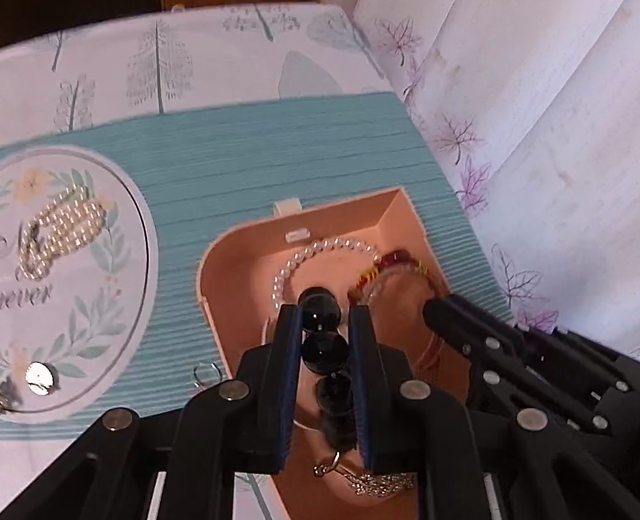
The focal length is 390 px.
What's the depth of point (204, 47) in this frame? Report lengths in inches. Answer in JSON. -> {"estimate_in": 12.4}
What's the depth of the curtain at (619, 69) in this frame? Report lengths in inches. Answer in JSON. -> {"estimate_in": 8.0}
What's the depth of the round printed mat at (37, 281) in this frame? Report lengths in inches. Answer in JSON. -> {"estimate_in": 8.0}
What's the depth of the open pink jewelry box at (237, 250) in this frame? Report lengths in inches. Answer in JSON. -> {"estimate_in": 8.3}
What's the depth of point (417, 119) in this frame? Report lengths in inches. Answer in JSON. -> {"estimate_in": 19.5}
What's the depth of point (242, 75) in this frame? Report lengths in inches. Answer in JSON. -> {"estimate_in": 12.2}
